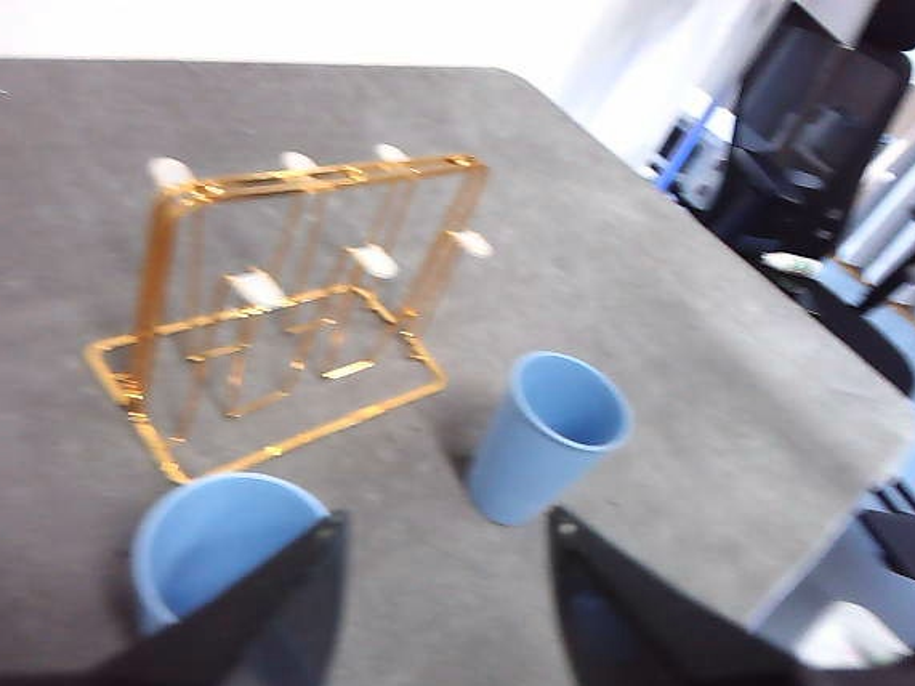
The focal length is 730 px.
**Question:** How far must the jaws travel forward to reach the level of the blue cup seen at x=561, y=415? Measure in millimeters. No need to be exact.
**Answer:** 350 mm

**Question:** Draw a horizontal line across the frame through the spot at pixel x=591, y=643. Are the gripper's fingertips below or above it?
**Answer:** above

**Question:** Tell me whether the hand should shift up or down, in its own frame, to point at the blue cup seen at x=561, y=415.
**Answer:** down

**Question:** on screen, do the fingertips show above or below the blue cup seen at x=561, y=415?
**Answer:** below

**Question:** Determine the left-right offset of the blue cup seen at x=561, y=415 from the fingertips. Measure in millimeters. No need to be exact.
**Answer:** 79 mm to the right

